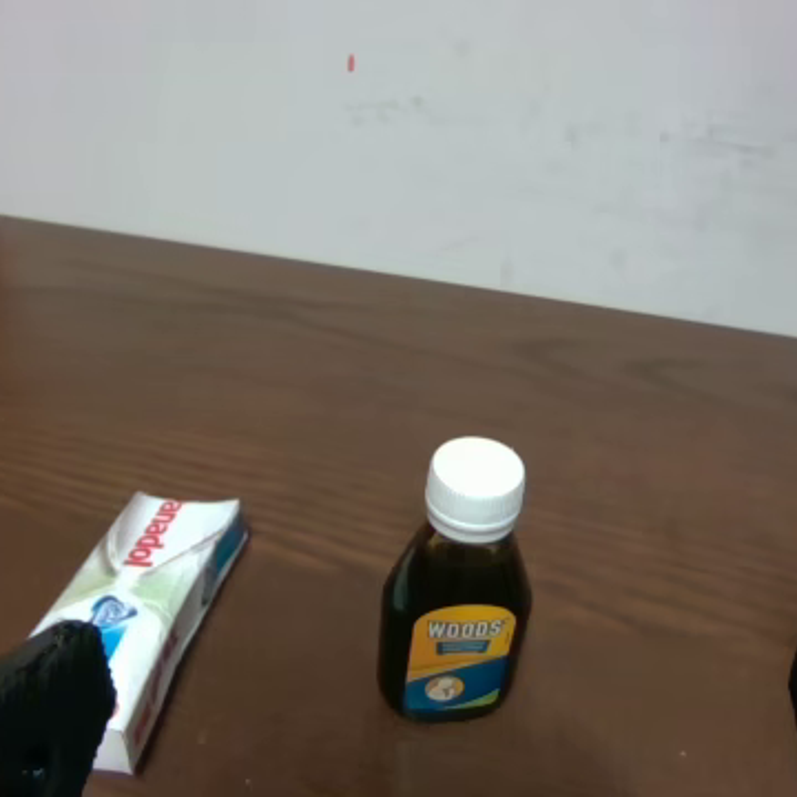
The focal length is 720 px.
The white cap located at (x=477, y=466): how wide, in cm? 2.9
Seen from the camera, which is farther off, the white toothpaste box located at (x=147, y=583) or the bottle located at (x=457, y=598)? white toothpaste box
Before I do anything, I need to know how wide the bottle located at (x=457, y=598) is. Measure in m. 0.046
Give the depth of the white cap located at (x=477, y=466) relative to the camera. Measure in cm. 22.1
